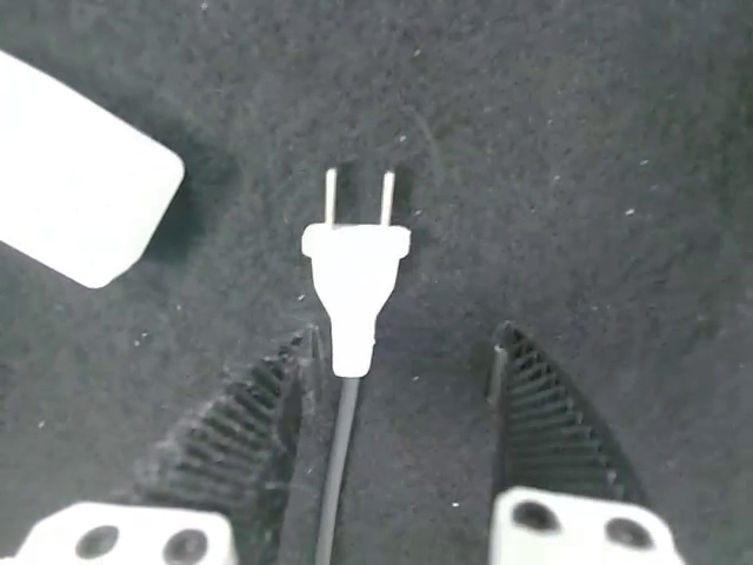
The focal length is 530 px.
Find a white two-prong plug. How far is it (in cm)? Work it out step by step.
Location: (357, 258)
Endpoints: (304, 253), (395, 283)
Span in pixels = sqrt((395 - 304)**2 + (283 - 253)**2) = 96 px
Actual span ~ 2.2 cm
Distance = focal length * actual span / span in pixels = 530 * 2.2 / 96 = 12.1 cm
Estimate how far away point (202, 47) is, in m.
0.113
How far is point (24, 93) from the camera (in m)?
0.107
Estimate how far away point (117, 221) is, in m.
0.110
